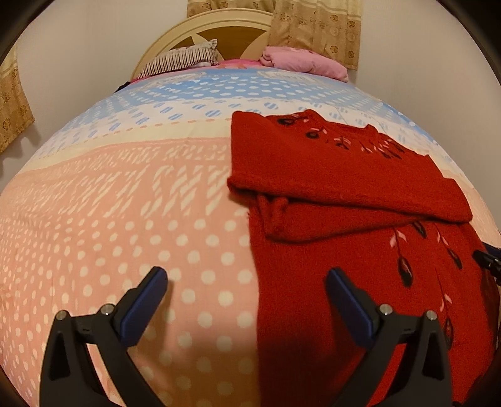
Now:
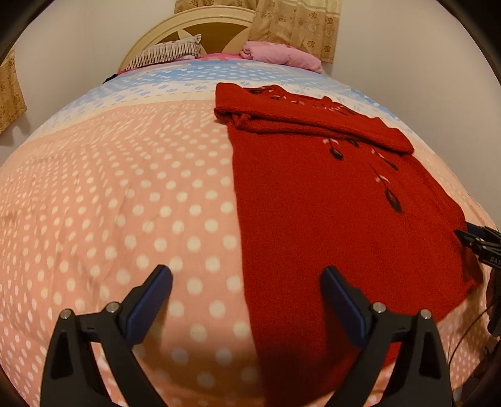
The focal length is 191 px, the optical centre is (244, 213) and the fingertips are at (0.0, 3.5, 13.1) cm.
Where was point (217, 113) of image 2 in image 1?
[233, 187]
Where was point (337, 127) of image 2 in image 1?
[405, 206]
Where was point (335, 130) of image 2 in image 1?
[402, 211]
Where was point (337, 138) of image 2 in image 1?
[403, 223]
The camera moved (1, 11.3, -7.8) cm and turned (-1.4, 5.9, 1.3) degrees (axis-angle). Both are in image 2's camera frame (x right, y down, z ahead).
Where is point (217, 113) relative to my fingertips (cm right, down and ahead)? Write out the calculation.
In image 1: (233, 187)
Lens distortion: too large to triangulate
Depth ~ 24.1 cm
Right of the camera ~ -3.8 cm
Down from the camera ~ -14.2 cm
Offset = (right, down, depth) - fingertips = (-3.8, -14.2, 24.1) - (0.0, 3.5, 13.1) = (-3.8, -17.7, 11.0) cm
Would closing now pinch that exact spot? no
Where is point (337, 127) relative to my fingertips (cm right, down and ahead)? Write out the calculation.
In image 1: (405, 206)
Lens distortion: too large to triangulate
Depth ~ 23.6 cm
Right of the camera ~ 13.7 cm
Down from the camera ~ -12.6 cm
Offset = (right, down, depth) - fingertips = (13.7, -12.6, 23.6) - (0.0, 3.5, 13.1) = (13.7, -16.1, 10.5) cm
Would closing now pinch that exact spot? no
